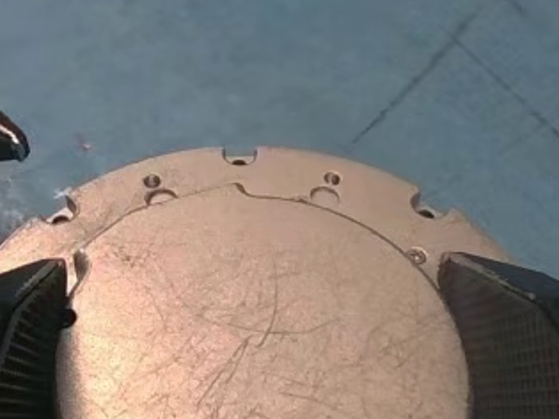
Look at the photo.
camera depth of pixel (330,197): 12.2 cm
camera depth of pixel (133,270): 10.2 cm
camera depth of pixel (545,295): 8.6 cm
